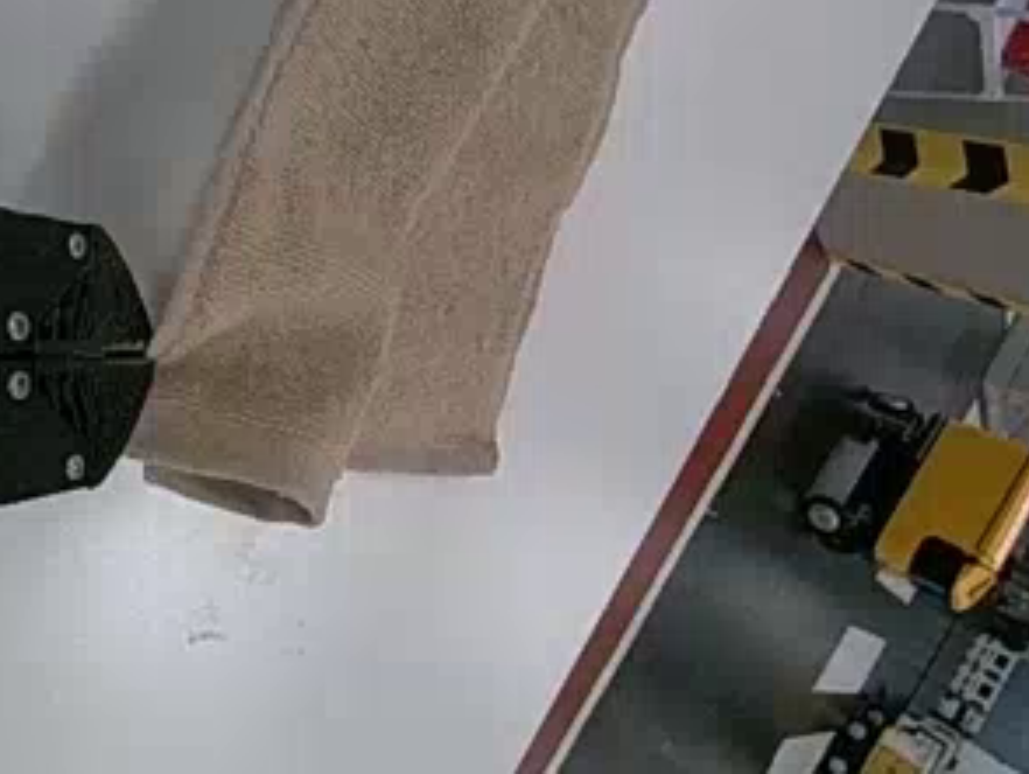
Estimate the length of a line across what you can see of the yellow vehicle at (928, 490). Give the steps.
Physical size: about 71.2 cm
Endpoints: (889, 569), (961, 425)
Apparent size = sqrt((961 - 889)^2 + (569 - 425)^2) = 161 px
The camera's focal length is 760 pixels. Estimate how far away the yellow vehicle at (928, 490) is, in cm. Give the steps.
Depth = focal length * physical size / apparent size = 760 * 71.2 / 161 = 336.1 cm
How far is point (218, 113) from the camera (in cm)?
24.2
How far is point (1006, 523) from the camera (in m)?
3.112
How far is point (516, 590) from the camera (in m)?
0.440
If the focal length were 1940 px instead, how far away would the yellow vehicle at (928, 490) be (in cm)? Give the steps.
Depth = focal length * physical size / apparent size = 1940 * 71.2 / 161 = 857.9 cm
